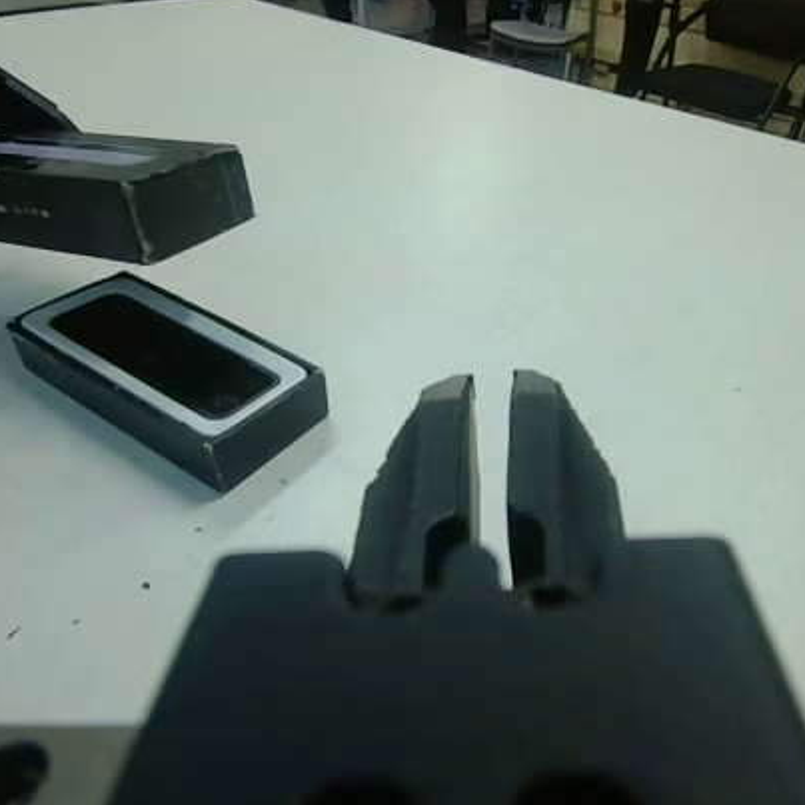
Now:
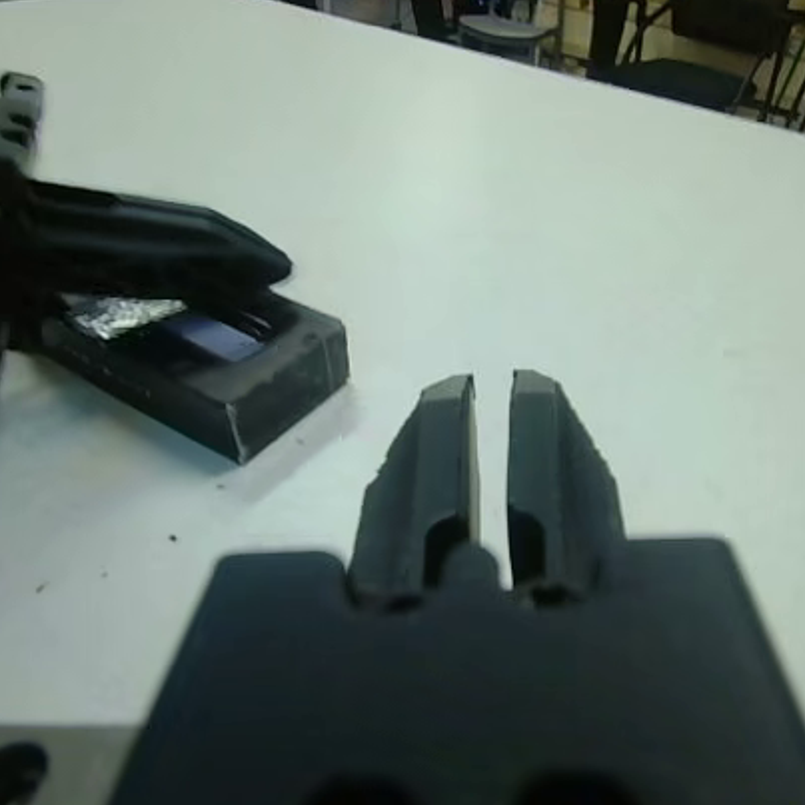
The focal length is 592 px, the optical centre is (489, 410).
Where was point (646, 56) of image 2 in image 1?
[678, 62]
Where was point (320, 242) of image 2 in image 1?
[325, 262]
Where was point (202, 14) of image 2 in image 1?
[231, 25]
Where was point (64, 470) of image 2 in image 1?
[52, 496]
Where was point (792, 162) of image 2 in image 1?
out of view
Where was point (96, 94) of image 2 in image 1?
[120, 108]
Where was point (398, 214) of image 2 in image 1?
[406, 233]
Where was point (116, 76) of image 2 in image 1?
[141, 90]
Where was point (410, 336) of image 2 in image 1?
[406, 361]
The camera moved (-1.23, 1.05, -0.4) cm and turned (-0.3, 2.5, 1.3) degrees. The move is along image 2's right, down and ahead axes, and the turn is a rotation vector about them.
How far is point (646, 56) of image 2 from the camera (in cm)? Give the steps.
Match in image 1: (678, 62)
Lens distortion: small
Without the rotation = (678, 62) rotated by (0.3, -2.5, -1.3) degrees = (643, 58)
Parallax in x = 643 - 646 = -3 px, too small to triangulate
Estimated depth ≈ 222.5 cm
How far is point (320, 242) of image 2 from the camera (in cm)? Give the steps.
Match in image 1: (325, 262)
Lens distortion: small
Without the rotation = (325, 262) rotated by (0.3, -2.5, -1.3) degrees = (293, 261)
Parallax in x = 293 - 320 = -27 px
Pixels from centre = 293 - 489 = -196 px
Depth = (focal length * move right - pixels from centre * move ahead) / parallax = (592 * (-1.23) - (-196) * (-0.4)) / (-27) = (-728.16 - 78.4) / (-27) = -806.56 / (-27) = 29.9 cm
